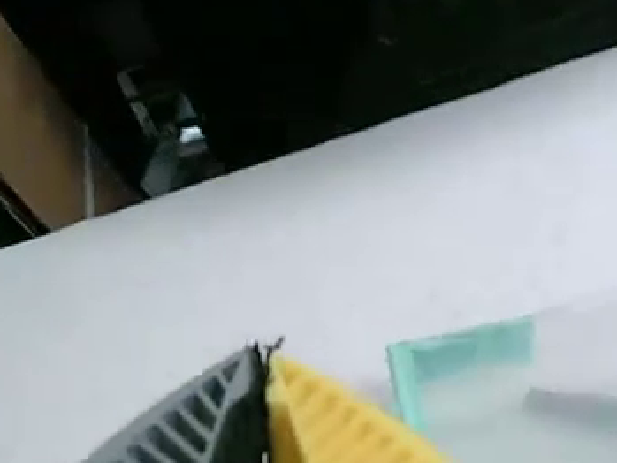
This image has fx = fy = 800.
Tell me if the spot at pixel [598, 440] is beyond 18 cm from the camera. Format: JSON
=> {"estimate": true}
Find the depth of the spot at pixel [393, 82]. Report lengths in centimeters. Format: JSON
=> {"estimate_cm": 67.7}
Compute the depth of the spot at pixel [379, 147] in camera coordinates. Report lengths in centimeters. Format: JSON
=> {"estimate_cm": 54.2}
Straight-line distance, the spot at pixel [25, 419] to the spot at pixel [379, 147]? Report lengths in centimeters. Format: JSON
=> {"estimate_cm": 27.9}
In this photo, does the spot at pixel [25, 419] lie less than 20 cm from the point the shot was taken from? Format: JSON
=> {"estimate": false}
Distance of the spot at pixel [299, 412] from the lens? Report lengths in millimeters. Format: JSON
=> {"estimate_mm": 118}
